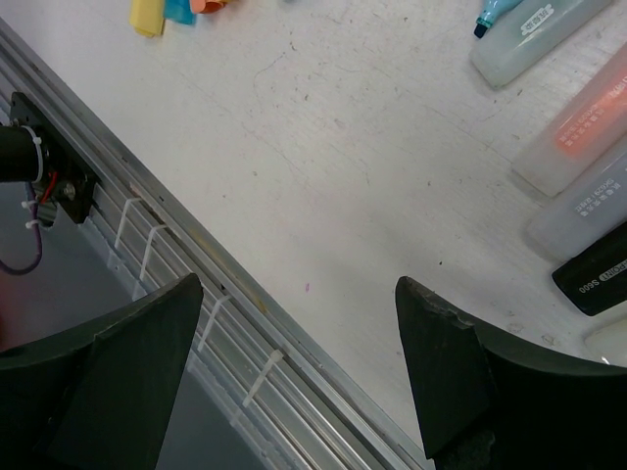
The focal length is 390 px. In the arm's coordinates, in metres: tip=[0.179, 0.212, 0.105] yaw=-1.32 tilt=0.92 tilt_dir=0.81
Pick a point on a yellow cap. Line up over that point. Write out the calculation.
Yellow cap: at (147, 15)
Going straight down, the gripper lands at: (393, 250)
Offset right in the picture ≈ -0.196 m
Offset up in the picture ≈ 0.165 m
Picture right, in the arm's axes = (cos(yaw), sin(yaw)) = (cos(-1.32), sin(-1.32)) = (0.248, -0.969)
Picture up, in the arm's axes = (-sin(yaw), cos(yaw)) = (0.969, 0.248)
Move = offset right × picture right + offset up × picture up = -0.196 × (0.248, -0.969) + 0.165 × (0.969, 0.248) = (0.111, 0.231) m
Target = tip + move = (0.179, 0.212) + (0.111, 0.231) = (0.290, 0.443) m
Distance to move = √(0.111² + 0.231²) = 0.256 m
Lined up before moving (within 0.02 m)? 0.256 ≥ 0.02, so no
